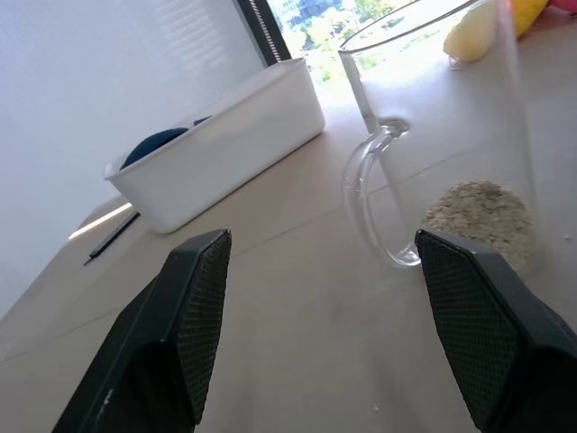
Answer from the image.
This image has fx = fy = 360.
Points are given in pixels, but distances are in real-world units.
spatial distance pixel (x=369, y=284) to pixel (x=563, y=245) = 8 cm
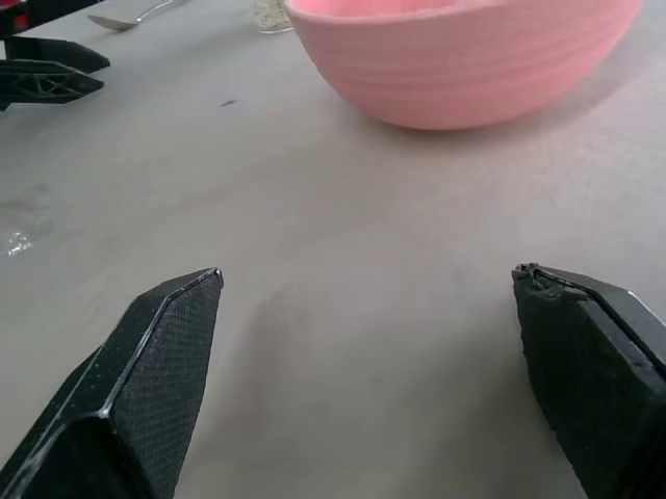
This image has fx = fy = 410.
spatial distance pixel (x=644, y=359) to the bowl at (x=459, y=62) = 10 cm
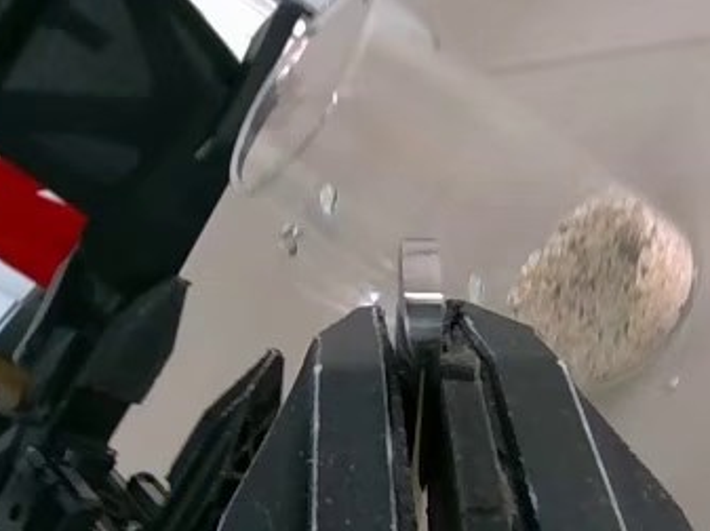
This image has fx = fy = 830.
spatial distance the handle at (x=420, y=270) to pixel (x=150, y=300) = 22 cm
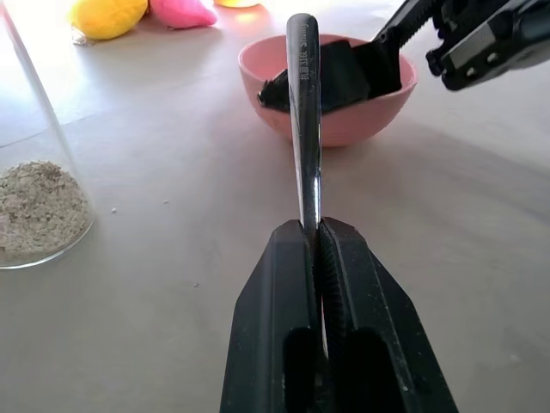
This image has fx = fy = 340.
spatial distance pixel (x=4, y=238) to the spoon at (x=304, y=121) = 15 cm
